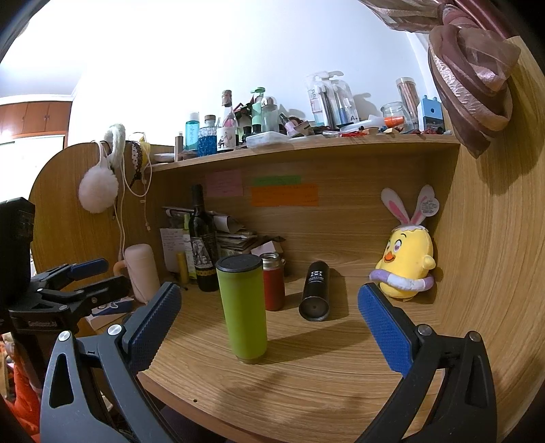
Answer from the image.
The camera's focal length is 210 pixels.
The black tumbler is the target; the vertical direction the dark bottle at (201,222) needs to travel in the image is down.
toward the black tumbler, the camera-relative depth direction for the green cup: farther
Carrying the black tumbler to the dark bottle means a horizontal move to the left in the frame.
The green cup lies, in relation to the yellow plush chick, on the left side of it in the image.
the green cup is the destination; in depth from the camera, the dark bottle goes closer
Pushing the green cup to the yellow plush chick moves it, in depth from the camera, farther
